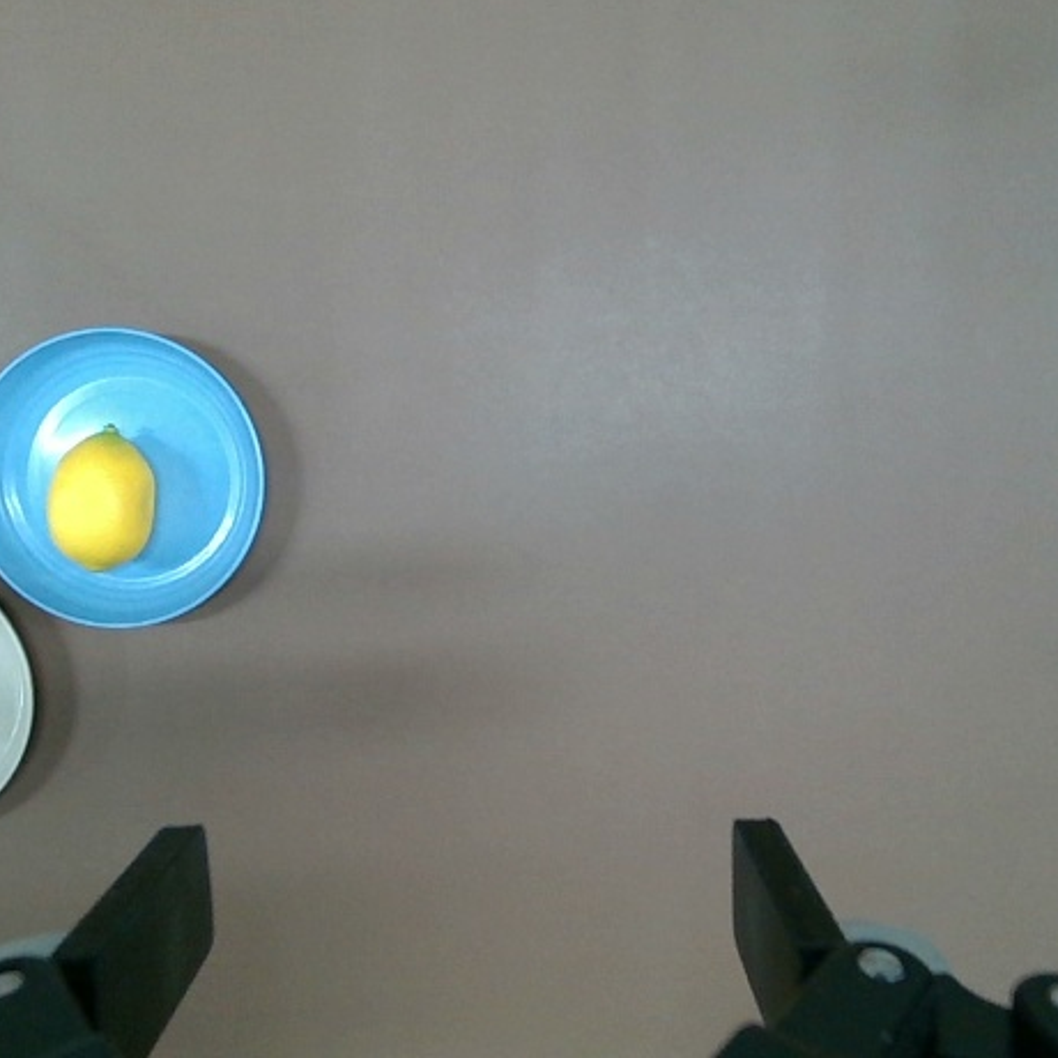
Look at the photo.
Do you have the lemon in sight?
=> Yes
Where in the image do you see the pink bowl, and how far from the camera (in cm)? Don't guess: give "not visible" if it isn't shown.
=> not visible
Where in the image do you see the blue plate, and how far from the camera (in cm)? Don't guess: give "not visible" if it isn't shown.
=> (187, 415), 60 centimeters
